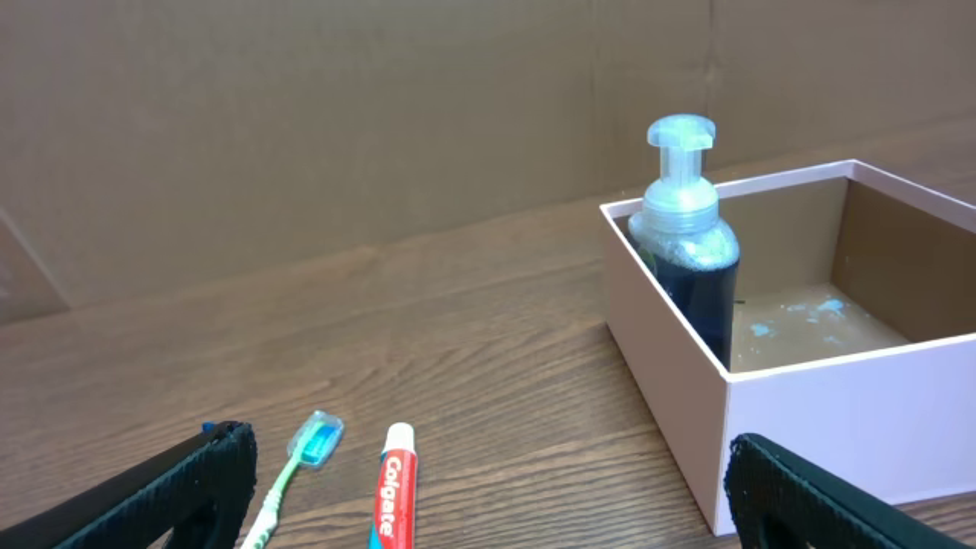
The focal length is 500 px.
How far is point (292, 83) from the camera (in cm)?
51.0
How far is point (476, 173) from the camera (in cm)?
59.0
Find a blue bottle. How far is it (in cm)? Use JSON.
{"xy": [682, 237], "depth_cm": 27.6}
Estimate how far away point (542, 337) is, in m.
0.397
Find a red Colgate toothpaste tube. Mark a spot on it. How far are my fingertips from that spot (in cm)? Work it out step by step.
Where the fingertips would meet: at (487, 451), depth: about 9.5 cm
Red Colgate toothpaste tube: at (394, 470), depth: about 28.1 cm
Ahead = object depth - fingertip depth = 28.1 - 9.5 = 18.6 cm
Right of the fingertips: about -5.5 cm
Down from the fingertips: about 7.7 cm
Straight-line distance = sqrt(ahead^2 + right^2 + down^2) = sqrt(18.6^2 + (-5.5)^2 + 7.7^2) = 20.9 cm
